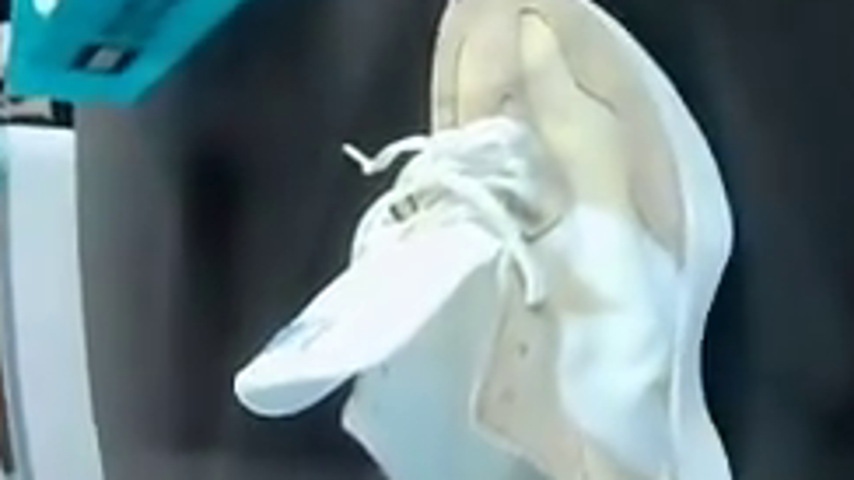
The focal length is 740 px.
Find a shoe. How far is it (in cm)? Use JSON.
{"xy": [565, 345], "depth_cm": 22.8}
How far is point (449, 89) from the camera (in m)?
0.284
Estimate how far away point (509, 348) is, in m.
0.219
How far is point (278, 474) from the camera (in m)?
0.514
